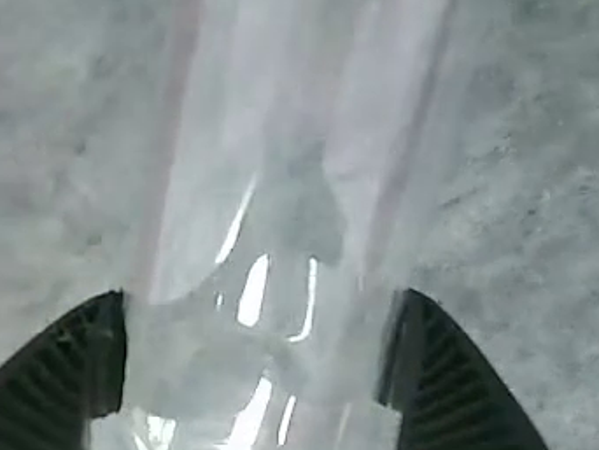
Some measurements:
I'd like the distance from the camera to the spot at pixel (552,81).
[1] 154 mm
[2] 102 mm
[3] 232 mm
[1] 154 mm
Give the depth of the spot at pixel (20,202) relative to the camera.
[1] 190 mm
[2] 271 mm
[1] 190 mm
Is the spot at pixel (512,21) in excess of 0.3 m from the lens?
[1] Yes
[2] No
[2] No
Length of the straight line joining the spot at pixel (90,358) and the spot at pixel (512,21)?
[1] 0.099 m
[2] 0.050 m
[1] 0.099 m
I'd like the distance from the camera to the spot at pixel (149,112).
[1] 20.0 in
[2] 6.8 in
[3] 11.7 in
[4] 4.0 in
[2] 6.8 in
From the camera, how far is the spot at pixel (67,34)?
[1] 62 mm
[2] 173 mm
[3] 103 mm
[2] 173 mm
